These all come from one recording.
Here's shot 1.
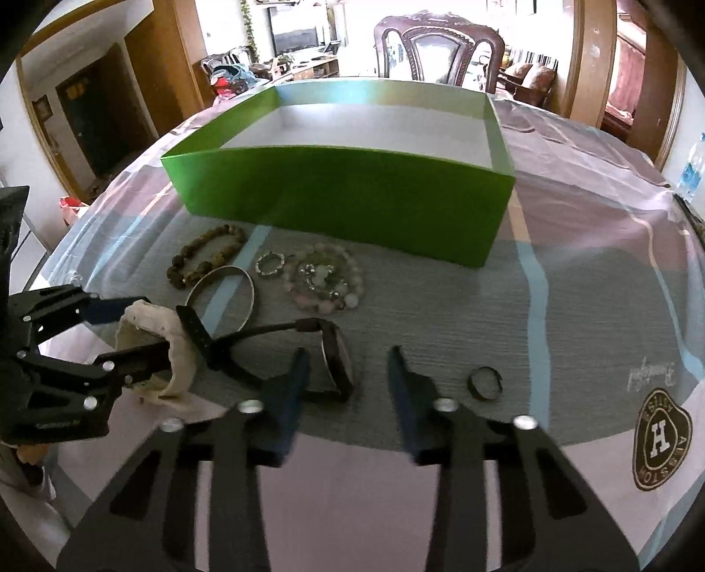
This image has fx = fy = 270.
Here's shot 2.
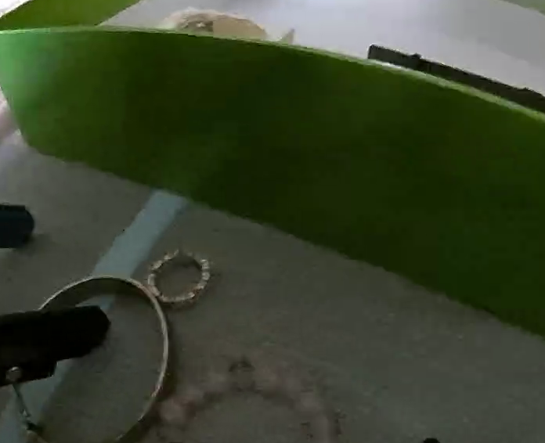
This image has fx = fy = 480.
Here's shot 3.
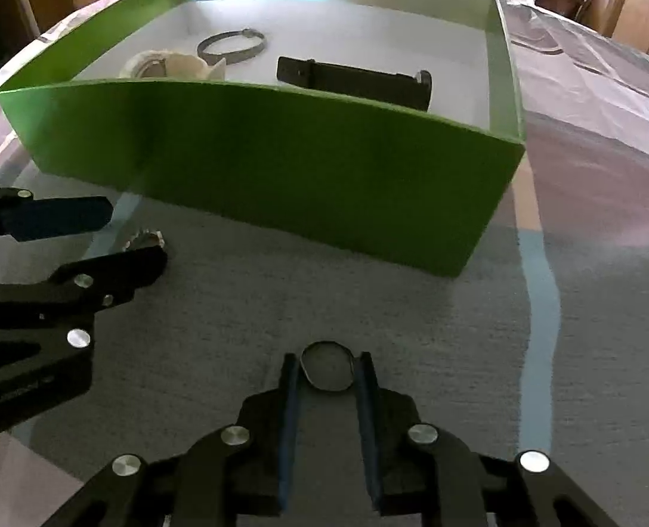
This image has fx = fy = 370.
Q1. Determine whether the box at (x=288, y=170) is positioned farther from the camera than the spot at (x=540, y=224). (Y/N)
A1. N

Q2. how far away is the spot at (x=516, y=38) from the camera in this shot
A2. 12.1 inches

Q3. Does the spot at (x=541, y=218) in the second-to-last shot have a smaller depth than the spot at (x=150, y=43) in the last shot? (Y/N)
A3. Y

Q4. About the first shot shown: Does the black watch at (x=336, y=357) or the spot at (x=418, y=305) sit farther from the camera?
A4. The spot at (x=418, y=305)

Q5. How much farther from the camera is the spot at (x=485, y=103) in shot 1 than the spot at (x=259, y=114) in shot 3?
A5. 4.4 inches

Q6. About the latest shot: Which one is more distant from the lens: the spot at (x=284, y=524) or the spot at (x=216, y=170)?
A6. The spot at (x=216, y=170)

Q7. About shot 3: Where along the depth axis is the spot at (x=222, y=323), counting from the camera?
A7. 5.5 inches

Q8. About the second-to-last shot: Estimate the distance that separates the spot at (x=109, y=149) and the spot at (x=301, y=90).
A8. 4.0 inches

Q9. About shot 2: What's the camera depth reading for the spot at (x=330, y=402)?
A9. 5.0 inches

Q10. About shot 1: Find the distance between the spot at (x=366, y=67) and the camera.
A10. 135.8 inches

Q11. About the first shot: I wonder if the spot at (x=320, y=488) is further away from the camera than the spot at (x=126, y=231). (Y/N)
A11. N

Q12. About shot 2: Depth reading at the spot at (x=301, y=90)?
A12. 4.9 inches

